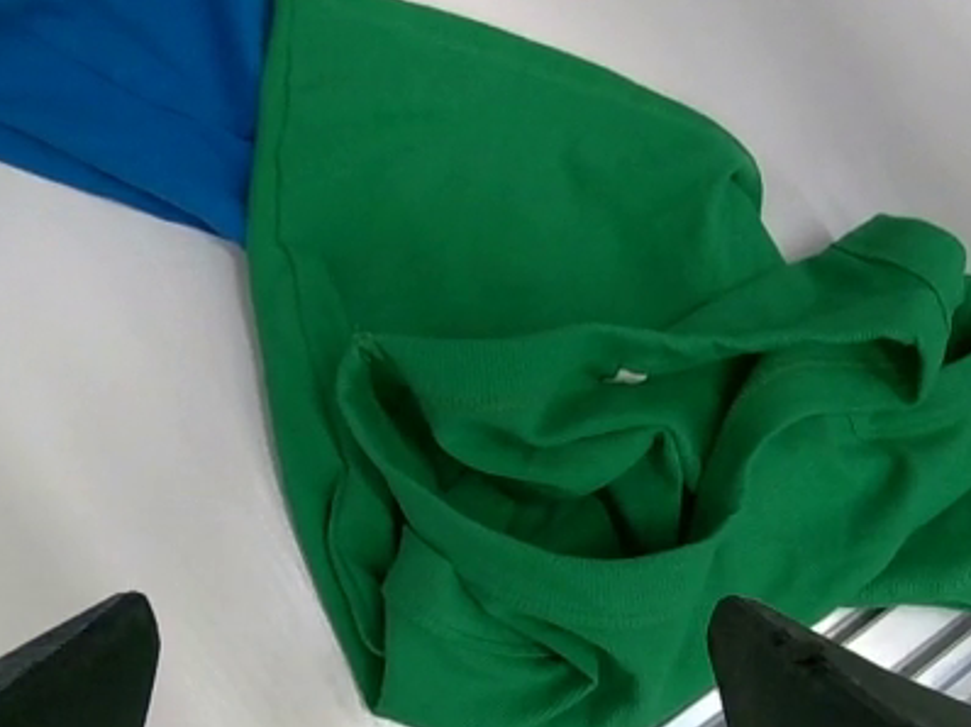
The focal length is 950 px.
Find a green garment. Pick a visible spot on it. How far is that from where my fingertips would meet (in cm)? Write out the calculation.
Where the fingertips would meet: at (440, 627), depth ≈ 14.9 cm
Green garment: at (620, 472), depth ≈ 33.1 cm
Ahead = object depth - fingertip depth = 33.1 - 14.9 = 18.2 cm
Right of the fingertips ≈ 6.0 cm
Down from the fingertips ≈ -3.0 cm
Distance = √(ahead² + right² + down²) = √(18.2² + 6.0² + (-3.0)²) = 19.4 cm
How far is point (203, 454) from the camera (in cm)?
35.3
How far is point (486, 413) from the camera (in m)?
0.308
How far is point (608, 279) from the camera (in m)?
0.388
